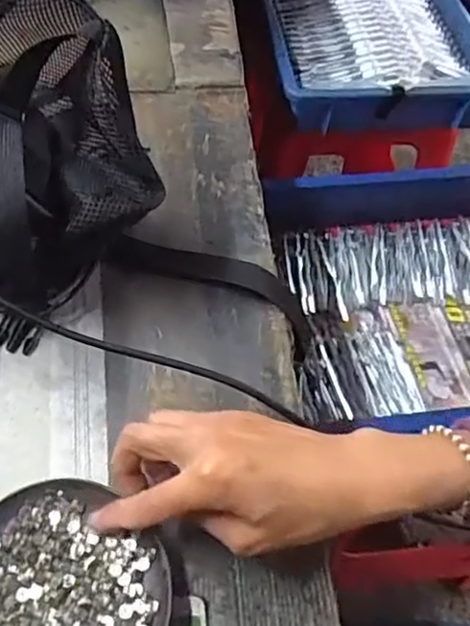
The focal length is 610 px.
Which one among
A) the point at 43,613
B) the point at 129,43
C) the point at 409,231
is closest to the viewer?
the point at 43,613

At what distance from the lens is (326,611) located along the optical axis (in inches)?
14.12

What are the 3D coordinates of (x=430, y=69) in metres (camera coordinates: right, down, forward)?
(0.239, -0.301, 0.756)

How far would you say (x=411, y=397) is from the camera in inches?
23.35

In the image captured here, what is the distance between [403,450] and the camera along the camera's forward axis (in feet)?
1.149

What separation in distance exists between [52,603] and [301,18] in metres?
0.779

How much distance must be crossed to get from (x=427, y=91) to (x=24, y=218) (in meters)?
0.572

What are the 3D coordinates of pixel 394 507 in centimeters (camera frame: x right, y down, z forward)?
(7.9, 9.6, 32.8)

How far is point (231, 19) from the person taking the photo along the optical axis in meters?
0.664

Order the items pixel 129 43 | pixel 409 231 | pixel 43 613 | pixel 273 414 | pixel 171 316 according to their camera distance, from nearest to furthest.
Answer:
pixel 43 613 → pixel 273 414 → pixel 171 316 → pixel 129 43 → pixel 409 231

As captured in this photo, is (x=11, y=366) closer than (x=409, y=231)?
Yes

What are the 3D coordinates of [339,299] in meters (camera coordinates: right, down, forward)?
(0.106, -0.016, 0.652)

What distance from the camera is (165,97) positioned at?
577mm

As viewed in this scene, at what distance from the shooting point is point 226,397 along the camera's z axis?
1.348 feet

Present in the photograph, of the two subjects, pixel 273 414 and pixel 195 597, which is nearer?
pixel 195 597

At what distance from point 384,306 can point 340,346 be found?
0.265 ft

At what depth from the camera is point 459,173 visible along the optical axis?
0.678 m

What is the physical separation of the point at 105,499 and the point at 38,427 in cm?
7.0

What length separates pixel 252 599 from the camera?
0.357 m

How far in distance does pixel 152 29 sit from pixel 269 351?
40.3 centimetres

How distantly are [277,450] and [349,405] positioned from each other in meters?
0.260

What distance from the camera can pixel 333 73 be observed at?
2.533 feet

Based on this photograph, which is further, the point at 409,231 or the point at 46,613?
the point at 409,231
